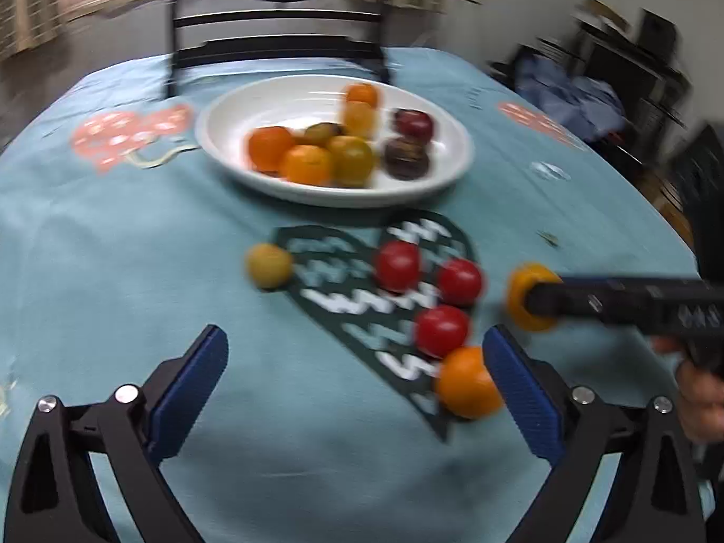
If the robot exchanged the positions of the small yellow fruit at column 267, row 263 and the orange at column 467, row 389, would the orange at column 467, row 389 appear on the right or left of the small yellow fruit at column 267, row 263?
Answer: left
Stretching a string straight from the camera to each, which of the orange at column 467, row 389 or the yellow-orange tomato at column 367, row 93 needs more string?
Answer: the yellow-orange tomato
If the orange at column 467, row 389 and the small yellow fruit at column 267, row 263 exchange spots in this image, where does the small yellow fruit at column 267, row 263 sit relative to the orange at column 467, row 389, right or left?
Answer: right
